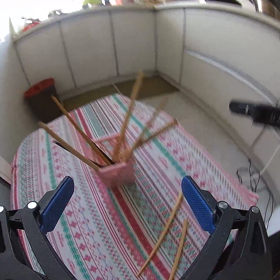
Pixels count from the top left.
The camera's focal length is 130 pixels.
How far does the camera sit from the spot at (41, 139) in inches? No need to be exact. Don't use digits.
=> sixteen inches
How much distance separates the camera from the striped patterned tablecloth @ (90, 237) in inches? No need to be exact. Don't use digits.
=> eight inches
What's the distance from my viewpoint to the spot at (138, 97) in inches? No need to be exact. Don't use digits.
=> forty inches
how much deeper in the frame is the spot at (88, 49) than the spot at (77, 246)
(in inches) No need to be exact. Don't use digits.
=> twenty-five inches
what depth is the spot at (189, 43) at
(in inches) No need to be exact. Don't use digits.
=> twenty-seven inches
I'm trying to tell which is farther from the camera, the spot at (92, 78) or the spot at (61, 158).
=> the spot at (92, 78)
